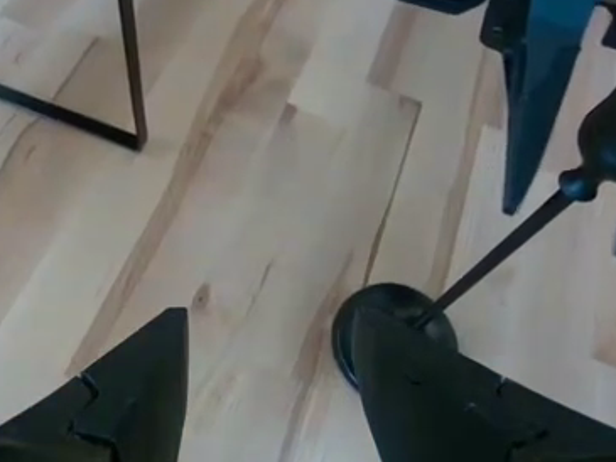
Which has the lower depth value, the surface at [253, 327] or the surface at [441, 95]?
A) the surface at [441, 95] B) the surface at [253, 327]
B)

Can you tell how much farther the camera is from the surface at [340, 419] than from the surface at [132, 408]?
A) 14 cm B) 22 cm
B)

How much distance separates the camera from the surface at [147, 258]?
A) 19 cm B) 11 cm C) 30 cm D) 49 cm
C)

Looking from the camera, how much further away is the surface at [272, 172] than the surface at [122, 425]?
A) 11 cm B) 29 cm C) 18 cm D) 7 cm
B)

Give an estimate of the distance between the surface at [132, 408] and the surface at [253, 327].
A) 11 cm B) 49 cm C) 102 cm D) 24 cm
D)

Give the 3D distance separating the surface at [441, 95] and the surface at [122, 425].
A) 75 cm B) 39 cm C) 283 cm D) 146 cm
B)

